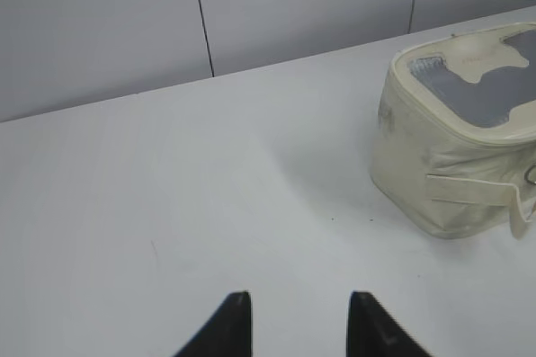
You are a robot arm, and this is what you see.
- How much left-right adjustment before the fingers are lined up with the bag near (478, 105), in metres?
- It's 0.155 metres to the right.
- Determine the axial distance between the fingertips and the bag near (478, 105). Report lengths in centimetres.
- It's 27.9 centimetres.
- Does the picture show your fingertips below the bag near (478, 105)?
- Yes.
